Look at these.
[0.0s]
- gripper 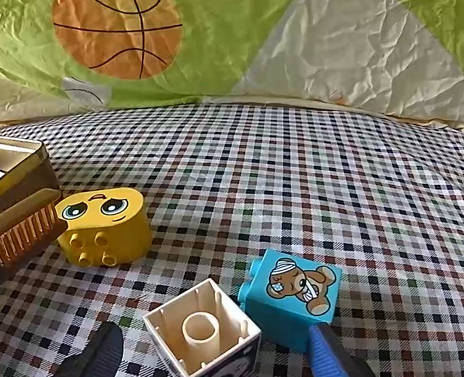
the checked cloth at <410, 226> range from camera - 203 millimeters.
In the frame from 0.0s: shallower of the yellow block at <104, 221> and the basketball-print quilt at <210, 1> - The yellow block.
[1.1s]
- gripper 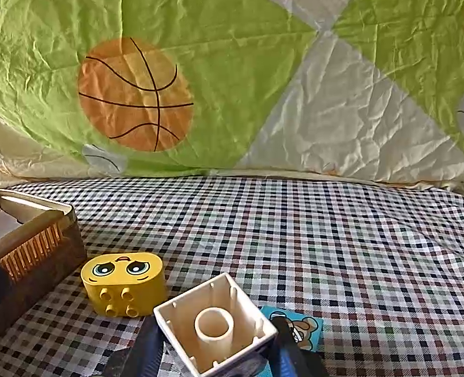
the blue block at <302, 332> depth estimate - 151 millimeters.
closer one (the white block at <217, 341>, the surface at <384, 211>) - The white block at <217, 341>.
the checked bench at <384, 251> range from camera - 273 millimeters.
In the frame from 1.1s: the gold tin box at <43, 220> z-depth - 143 millimeters.
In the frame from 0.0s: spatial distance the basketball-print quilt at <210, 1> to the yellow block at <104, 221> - 261 millimeters.
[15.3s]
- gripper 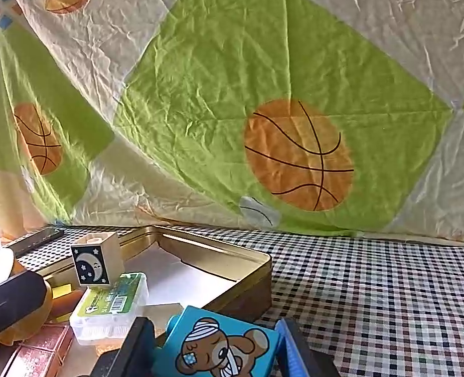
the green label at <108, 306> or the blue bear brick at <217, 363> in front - The blue bear brick.
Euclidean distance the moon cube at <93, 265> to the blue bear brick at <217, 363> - 168 millimeters.
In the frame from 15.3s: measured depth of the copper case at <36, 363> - 168 millimeters.
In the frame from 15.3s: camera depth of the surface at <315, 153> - 413 millimeters.
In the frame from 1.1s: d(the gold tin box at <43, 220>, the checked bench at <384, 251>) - 287 millimeters.
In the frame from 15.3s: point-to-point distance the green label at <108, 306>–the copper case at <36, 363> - 76 millimeters.
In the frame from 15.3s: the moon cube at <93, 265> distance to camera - 221 millimeters.
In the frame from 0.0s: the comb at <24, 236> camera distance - 118 millimeters.
